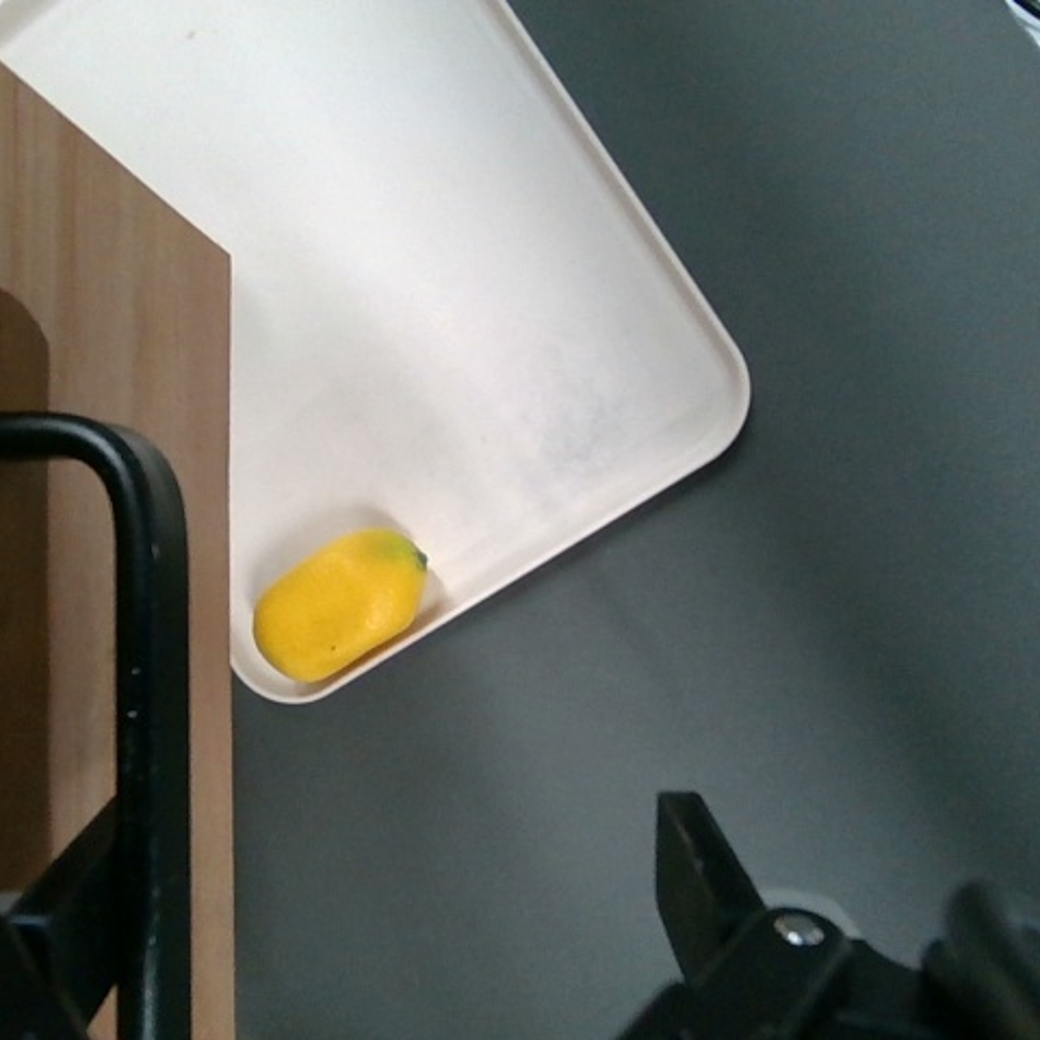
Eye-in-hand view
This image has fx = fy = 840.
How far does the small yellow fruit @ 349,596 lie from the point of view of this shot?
349 millimeters
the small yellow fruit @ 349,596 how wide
47 millimeters
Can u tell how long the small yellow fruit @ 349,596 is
80 millimeters
